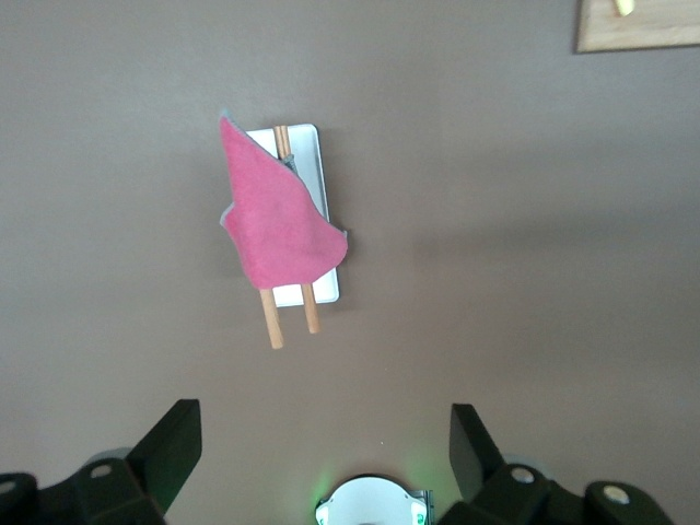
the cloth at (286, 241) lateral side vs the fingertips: Left
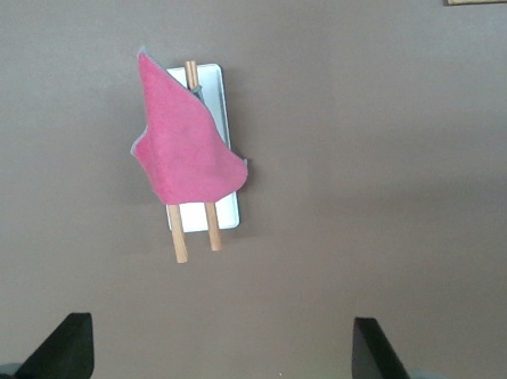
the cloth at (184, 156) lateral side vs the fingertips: Left
